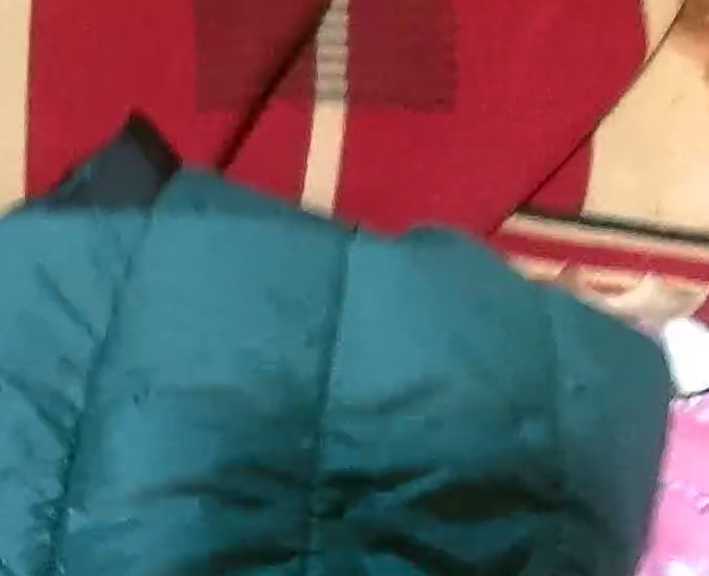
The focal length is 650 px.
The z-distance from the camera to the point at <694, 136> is 26 cm.
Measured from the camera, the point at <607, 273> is 26 cm away.
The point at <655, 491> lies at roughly 15 cm from the camera.
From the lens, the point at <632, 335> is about 17 cm away.
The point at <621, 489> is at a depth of 14 cm.
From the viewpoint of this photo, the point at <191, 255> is 15 cm away.
